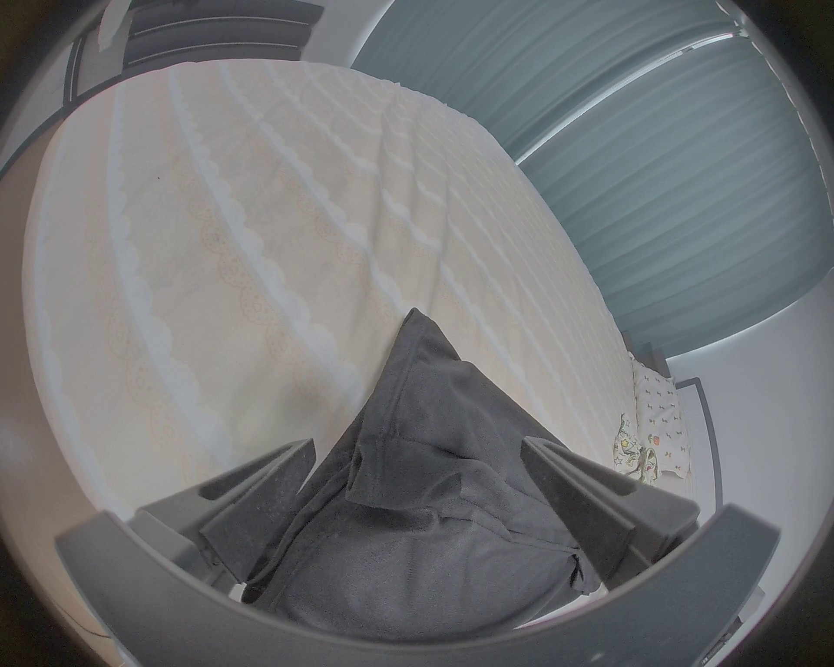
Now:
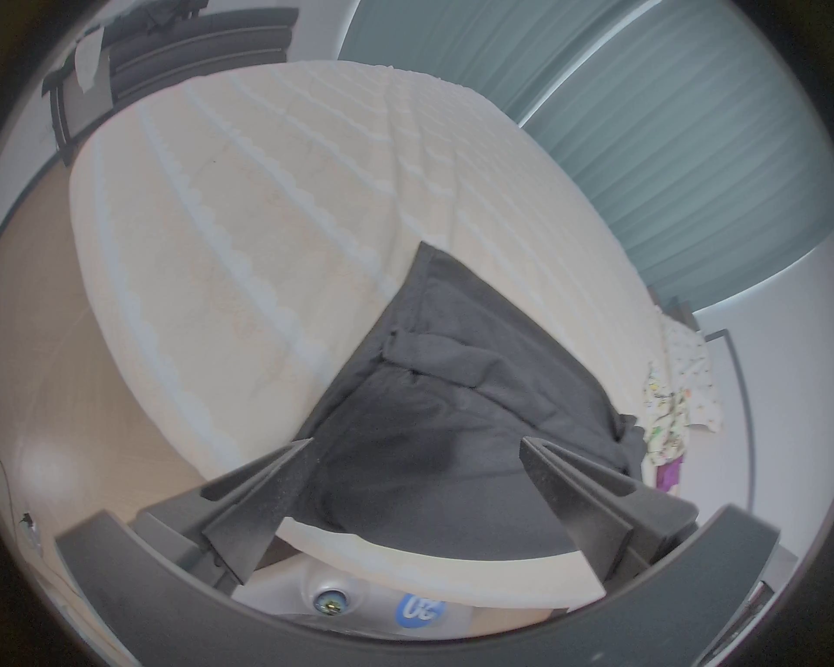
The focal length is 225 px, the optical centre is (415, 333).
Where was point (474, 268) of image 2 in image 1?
[453, 343]
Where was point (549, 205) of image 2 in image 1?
[539, 254]
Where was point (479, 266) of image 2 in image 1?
[459, 341]
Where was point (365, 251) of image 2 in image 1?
[317, 328]
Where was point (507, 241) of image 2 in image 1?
[493, 303]
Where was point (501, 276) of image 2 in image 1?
[482, 351]
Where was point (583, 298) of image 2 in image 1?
[563, 361]
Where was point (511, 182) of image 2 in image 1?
[504, 229]
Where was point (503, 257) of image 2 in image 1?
[487, 325]
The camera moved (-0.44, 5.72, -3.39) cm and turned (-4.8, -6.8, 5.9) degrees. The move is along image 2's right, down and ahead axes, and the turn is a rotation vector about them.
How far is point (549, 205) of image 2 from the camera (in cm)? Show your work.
Match in image 1: (539, 254)
Lens distortion: too large to triangulate
Estimated depth ≈ 45.3 cm
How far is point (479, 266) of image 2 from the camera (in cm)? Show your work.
Match in image 1: (459, 341)
Lens distortion: small
With the camera's turn undone = (459, 341) rotated by (4.8, 6.8, -5.9) degrees = (487, 316)
Shift in y = 316 - 266 = 50 px
Pixels from centre = 316 - 333 = -17 px
Depth = (focal length * move down - pixels from centre * move ahead) / shift = (225 * 5.72 - (-17) * (-3.39)) / 50 = (1287 - 57.63) / 50 = 1229.37 / 50 = 24.6 cm
